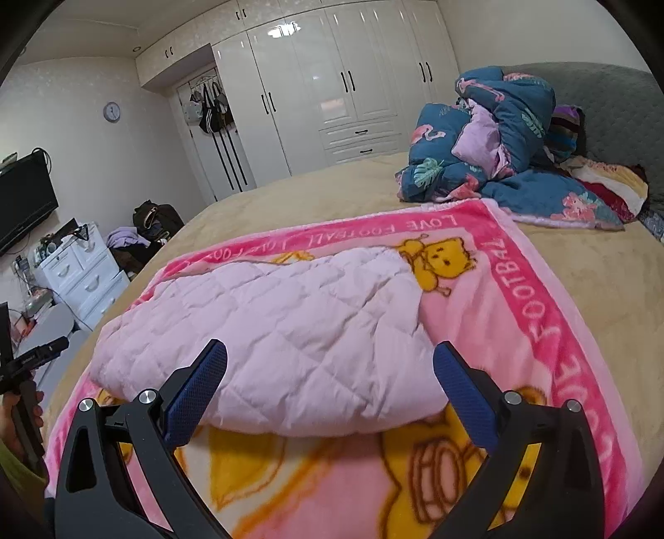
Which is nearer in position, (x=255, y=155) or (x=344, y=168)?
(x=344, y=168)

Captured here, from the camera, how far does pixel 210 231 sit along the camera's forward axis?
1061 mm

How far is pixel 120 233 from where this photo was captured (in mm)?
1419

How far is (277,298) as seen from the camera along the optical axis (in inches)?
12.46

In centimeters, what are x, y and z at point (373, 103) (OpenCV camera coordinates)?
(42.1, -164.7, 206.9)

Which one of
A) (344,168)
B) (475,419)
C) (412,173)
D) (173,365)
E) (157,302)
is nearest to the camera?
(475,419)

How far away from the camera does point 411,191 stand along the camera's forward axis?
28.49 inches

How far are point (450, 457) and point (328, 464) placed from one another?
13.0 centimetres

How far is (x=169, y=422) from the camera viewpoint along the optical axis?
6.0 centimetres

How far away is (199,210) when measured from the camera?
3072 millimetres

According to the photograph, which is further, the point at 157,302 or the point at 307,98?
the point at 307,98

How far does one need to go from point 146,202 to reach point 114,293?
1.10 metres

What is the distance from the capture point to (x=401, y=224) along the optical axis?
62.5 centimetres

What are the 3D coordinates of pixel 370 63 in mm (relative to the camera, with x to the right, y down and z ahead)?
(392, -2021, 1819)

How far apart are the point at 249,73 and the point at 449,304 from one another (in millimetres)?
2707

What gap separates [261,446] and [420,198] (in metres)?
0.75

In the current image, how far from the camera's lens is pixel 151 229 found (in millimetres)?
1831
